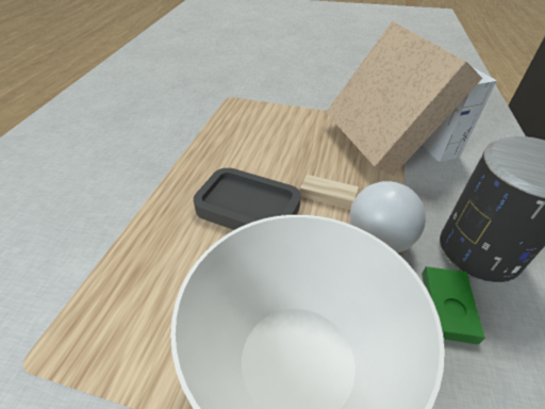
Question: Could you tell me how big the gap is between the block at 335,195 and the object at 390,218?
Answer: roughly 1.7 centimetres

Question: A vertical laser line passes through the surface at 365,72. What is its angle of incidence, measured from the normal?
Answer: roughly 56 deg

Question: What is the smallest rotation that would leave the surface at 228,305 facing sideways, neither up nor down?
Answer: roughly 27 deg

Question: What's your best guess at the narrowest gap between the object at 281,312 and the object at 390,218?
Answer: roughly 4.8 centimetres

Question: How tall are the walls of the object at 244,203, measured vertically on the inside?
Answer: roughly 0.8 centimetres

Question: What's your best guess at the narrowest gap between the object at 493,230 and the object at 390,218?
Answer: roughly 2.4 centimetres

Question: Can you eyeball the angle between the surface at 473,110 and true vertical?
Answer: roughly 0 deg

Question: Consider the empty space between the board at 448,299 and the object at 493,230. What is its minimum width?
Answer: roughly 0.5 centimetres

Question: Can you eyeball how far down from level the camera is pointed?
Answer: roughly 45 deg

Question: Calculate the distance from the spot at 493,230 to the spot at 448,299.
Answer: roughly 6.6 centimetres

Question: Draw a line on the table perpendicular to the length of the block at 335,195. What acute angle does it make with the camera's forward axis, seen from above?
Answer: roughly 21 deg

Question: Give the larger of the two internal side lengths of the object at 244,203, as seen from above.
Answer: roughly 8.7 centimetres

